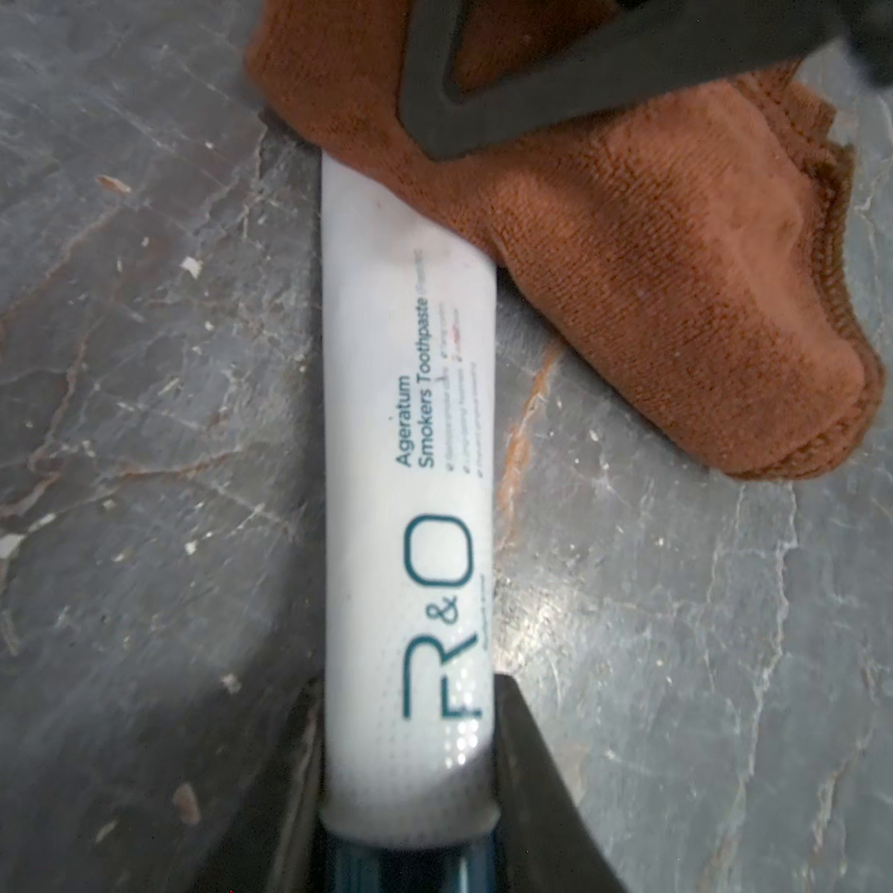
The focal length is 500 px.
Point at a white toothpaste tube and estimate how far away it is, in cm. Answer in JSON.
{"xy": [407, 302], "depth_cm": 10.7}
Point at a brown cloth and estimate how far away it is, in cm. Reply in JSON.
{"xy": [660, 218], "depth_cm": 11.1}
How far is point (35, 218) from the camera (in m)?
0.108
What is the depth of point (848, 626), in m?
0.141
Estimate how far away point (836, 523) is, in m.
0.150
